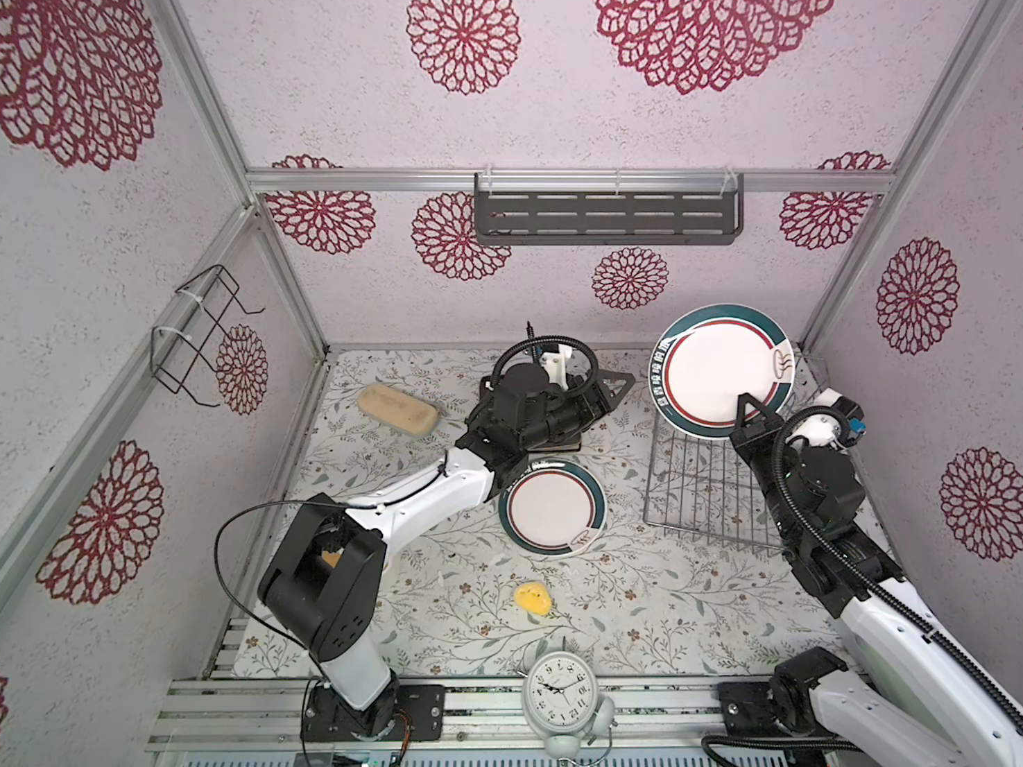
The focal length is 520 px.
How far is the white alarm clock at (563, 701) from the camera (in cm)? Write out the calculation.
Edges: (529, 723), (597, 679)
Actual size ≈ 11.0 cm
Apparent size = sqrt((597 - 529)^2 + (723 - 679)^2) = 81 px
Distance = focal length * actual size / apparent size = 520 * 11.0 / 81 = 70.6 cm
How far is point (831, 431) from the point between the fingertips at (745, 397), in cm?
12.7
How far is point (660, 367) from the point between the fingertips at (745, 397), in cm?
12.8
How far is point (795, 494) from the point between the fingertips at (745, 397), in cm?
21.6
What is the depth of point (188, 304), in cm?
77.9
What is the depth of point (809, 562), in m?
0.553
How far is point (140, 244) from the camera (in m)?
0.719
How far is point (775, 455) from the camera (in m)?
0.558
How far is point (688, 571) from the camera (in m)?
0.897
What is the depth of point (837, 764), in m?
0.728
